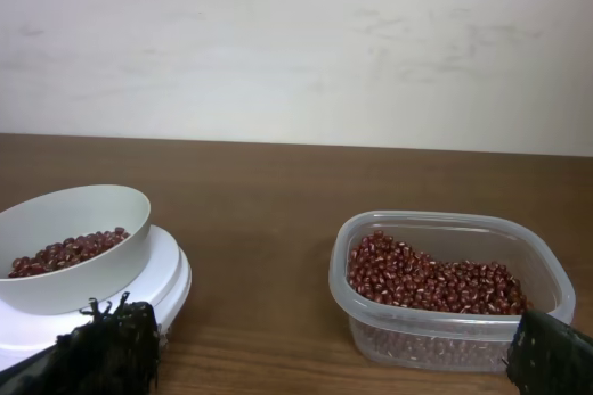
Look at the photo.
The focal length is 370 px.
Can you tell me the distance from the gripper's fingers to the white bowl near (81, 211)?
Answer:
~12.8 in
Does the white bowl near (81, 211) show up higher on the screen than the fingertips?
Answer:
yes
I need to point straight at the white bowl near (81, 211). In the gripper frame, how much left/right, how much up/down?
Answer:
left 9.1 in, then down 3.2 in
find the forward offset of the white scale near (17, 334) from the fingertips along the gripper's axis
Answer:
~4.5 in
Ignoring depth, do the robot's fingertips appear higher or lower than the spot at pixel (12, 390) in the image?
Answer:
higher
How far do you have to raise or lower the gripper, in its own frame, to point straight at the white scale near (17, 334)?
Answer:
down 4.8 in
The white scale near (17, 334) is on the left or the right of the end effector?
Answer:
left
